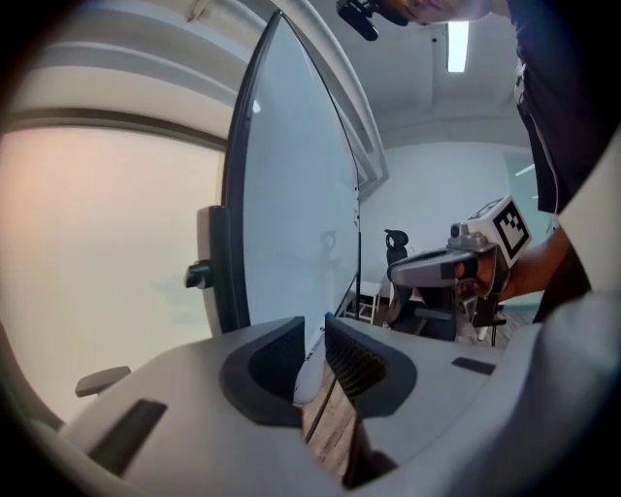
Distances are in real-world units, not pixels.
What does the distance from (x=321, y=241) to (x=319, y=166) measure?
0.635ft

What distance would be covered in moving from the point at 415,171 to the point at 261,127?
93.37 inches

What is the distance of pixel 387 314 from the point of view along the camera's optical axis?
1.130 m

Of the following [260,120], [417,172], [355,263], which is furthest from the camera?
[417,172]

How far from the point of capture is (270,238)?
186 millimetres

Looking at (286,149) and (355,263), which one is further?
(355,263)

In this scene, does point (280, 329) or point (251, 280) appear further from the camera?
point (251, 280)

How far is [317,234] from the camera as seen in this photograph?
344 mm

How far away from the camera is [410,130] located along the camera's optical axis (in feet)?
5.449

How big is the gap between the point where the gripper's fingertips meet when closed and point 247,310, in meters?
0.089

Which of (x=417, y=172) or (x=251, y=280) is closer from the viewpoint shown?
(x=251, y=280)

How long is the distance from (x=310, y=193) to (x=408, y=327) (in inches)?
48.52

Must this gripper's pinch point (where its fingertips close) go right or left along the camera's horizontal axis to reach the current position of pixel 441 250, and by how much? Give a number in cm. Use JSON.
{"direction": "right", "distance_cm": 18.1}

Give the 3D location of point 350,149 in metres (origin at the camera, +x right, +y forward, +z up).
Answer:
(0.255, 0.896, 0.671)

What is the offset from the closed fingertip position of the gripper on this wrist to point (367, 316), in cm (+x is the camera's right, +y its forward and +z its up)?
(69.2, 164.7, -87.8)

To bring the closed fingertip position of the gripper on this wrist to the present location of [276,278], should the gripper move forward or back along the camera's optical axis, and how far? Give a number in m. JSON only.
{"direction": "forward", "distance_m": 0.087}

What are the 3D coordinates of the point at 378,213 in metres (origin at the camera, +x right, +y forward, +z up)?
(0.977, 2.072, 0.501)

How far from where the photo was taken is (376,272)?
210.7 cm

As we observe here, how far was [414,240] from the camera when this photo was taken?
1796mm

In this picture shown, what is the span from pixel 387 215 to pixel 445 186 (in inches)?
36.46

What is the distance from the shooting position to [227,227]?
12.0 cm

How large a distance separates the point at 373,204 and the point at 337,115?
1744 mm

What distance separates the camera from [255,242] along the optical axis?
16.2cm

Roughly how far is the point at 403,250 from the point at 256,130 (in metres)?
1.399

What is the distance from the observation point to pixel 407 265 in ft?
0.522

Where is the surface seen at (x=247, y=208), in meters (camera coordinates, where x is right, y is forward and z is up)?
(-0.072, 0.149, 0.042)

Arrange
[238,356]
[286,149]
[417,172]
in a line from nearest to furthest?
[238,356]
[286,149]
[417,172]
